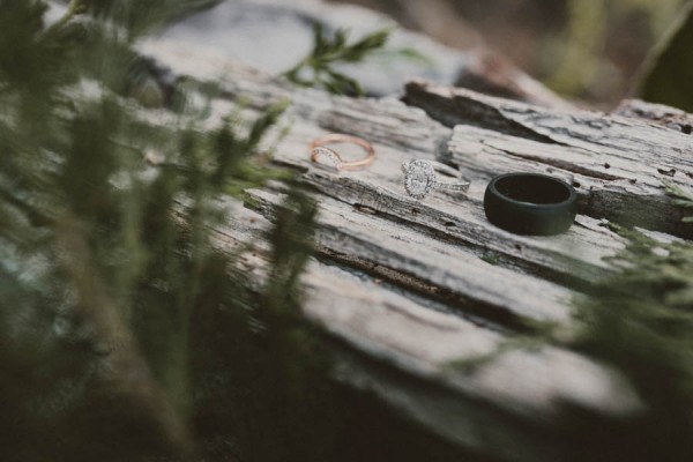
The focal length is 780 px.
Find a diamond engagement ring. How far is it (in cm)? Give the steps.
Position in the image: (429, 178)
Edge pixels: (404, 176), (468, 181)
Apparent span = √((468 - 404)² + (181 - 176)²) = 64 px
Real span ≈ 1.8 cm
Distance from the camera = focal length · real span / apparent span = 780 · 1.8 / 64 = 21.9 cm
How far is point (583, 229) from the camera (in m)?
0.204
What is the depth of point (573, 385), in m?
0.152
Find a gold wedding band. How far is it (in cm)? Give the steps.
Position in the image: (335, 155)
Edge pixels: (310, 146), (374, 156)
Apparent span = √((374 - 310)² + (156 - 146)²) = 65 px
Real span ≈ 1.9 cm
Distance from the camera = focal length · real span / apparent span = 780 · 1.9 / 65 = 22.8 cm
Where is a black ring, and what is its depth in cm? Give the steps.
Position in the image: (530, 203)
Edge pixels: (484, 199), (576, 209)
Apparent span = √((576 - 484)² + (209 - 199)²) = 93 px
Real span ≈ 2.4 cm
Distance from the camera = focal length · real span / apparent span = 780 · 2.4 / 93 = 20.1 cm
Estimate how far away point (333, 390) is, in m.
0.166
